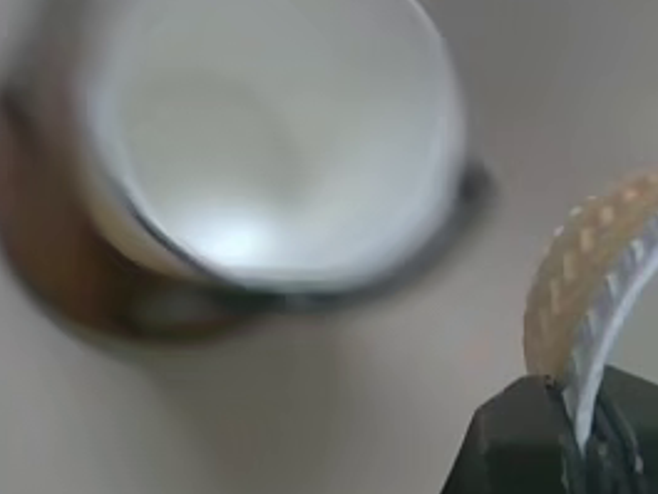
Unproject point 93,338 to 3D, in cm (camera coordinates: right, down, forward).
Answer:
(-6.6, 2.7, 28.9)

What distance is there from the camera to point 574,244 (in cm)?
10.6

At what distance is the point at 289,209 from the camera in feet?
0.92

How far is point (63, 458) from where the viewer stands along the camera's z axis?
285 mm

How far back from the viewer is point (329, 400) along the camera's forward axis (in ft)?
1.01

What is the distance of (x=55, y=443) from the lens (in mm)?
285

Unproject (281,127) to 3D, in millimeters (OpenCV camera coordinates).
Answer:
(-12, -33, 280)

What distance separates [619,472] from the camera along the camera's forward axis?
0.07m

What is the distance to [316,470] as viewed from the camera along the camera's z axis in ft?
1.01

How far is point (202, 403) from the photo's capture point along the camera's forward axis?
0.30 metres

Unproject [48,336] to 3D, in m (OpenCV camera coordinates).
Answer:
(-0.077, 0.025, 0.286)

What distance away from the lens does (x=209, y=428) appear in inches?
11.78
